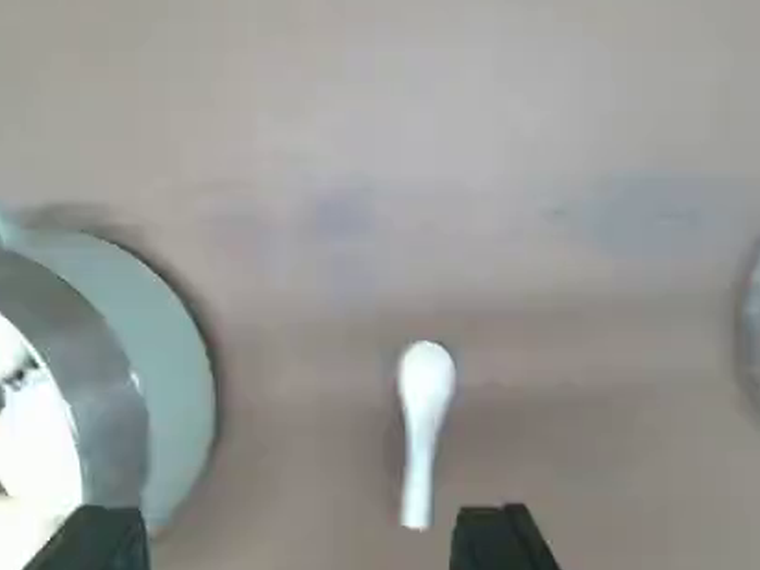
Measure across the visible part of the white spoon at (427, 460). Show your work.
True span ~ 13.2 cm
Edges: (427, 343), (427, 526)
Span in pixels = 526 - 343 = 183 px
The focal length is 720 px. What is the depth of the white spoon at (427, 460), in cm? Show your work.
Depth = focal length * true span / span in pixels = 720 * 13.2 / 183 = 51.9 cm
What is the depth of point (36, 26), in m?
0.524
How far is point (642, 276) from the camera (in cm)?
49.5
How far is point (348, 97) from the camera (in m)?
0.505
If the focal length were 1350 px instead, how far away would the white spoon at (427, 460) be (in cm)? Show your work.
Depth = focal length * true span / span in pixels = 1350 * 13.2 / 183 = 97.4 cm
